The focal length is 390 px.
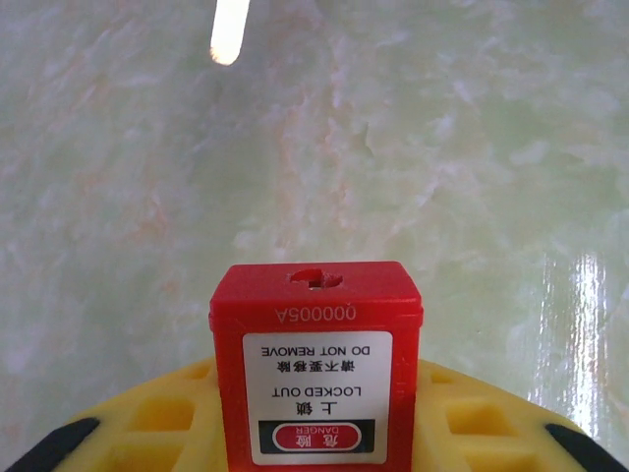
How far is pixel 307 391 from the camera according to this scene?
7.1 centimetres

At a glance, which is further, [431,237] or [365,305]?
[431,237]

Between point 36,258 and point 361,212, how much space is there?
0.233 m

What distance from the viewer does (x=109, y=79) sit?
1.101 ft

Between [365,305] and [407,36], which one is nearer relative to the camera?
[365,305]

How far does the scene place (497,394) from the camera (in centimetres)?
7.0

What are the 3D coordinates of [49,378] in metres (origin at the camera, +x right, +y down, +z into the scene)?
(-0.165, 0.089, 0.238)

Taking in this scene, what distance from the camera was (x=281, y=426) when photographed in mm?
73

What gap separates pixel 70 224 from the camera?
28.1 centimetres

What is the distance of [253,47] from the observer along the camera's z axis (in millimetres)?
321

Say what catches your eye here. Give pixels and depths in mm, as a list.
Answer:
- table [452,147]: 254 mm
- lock [316,393]: 71 mm

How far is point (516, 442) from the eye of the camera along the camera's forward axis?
0.057 m

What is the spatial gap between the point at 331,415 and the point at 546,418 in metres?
0.036

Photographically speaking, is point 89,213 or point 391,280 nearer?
point 391,280

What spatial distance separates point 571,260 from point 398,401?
0.193 metres

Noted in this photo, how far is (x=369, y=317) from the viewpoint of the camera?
68mm

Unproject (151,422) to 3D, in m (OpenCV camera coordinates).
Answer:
(-0.029, 0.034, 0.069)

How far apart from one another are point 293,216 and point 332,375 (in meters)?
0.188
